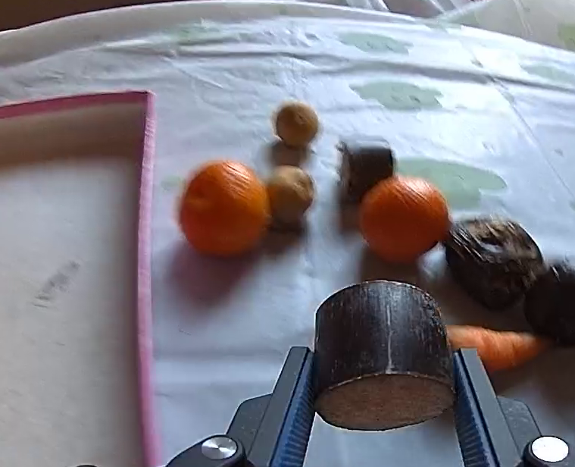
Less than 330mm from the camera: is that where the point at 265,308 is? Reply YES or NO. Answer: YES.
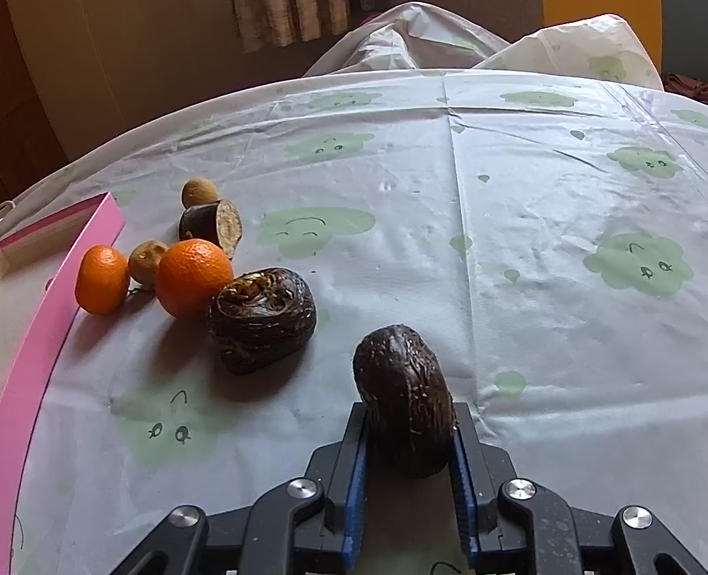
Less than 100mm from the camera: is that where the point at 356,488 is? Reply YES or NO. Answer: YES.
